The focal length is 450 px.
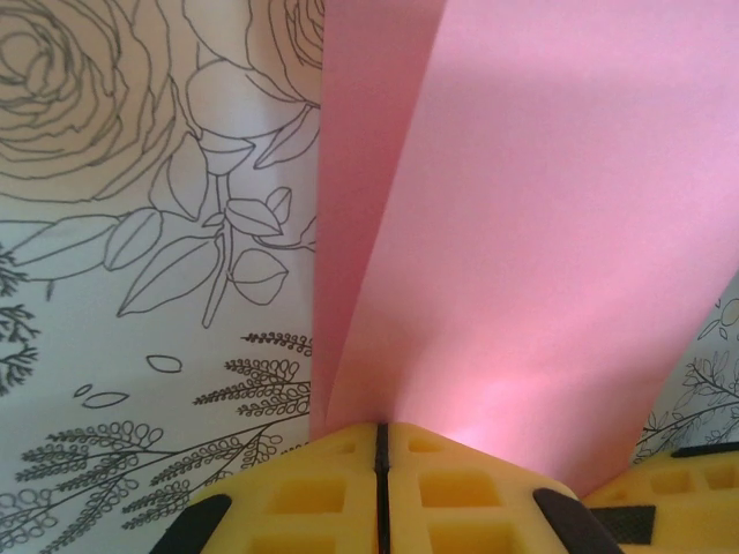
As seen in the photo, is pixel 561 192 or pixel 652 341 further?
pixel 652 341

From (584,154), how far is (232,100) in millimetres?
69

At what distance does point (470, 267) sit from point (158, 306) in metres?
0.06

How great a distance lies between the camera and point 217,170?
0.07m

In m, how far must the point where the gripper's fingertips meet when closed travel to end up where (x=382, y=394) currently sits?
0.01

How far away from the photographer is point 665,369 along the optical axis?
12.7cm

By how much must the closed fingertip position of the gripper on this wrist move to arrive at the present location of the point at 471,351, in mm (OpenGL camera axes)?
(19, 19, 0)

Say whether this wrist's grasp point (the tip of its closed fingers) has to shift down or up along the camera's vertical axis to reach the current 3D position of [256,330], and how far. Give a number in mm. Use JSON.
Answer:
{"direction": "up", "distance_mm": 25}

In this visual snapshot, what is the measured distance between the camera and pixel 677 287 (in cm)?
11.8

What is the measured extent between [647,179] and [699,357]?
0.07 metres

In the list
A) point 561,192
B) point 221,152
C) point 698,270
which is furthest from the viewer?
point 698,270

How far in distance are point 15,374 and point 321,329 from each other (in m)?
0.05

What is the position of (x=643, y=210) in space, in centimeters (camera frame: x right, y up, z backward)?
(6.2, 1.5, -10.3)

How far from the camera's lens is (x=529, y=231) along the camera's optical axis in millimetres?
92

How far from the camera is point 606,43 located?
0.09 meters

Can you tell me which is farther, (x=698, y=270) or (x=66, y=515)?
(x=698, y=270)

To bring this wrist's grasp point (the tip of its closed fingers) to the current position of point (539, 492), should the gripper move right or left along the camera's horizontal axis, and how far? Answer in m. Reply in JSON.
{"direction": "right", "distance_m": 0.021}

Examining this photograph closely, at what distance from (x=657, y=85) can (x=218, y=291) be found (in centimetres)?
9.7

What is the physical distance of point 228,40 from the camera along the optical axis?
6.4 centimetres

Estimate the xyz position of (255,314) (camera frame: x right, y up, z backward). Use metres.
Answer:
(-0.020, -0.006, -0.077)

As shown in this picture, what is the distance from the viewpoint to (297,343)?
81mm

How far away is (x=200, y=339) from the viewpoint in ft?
0.24

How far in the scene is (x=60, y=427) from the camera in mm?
69

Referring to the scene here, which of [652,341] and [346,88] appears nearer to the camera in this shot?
[346,88]

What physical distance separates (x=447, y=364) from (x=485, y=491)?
30 mm

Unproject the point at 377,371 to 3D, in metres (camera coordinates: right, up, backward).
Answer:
(0.001, -0.018, -0.088)

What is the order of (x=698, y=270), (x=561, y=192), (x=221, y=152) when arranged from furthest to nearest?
1. (x=698, y=270)
2. (x=561, y=192)
3. (x=221, y=152)
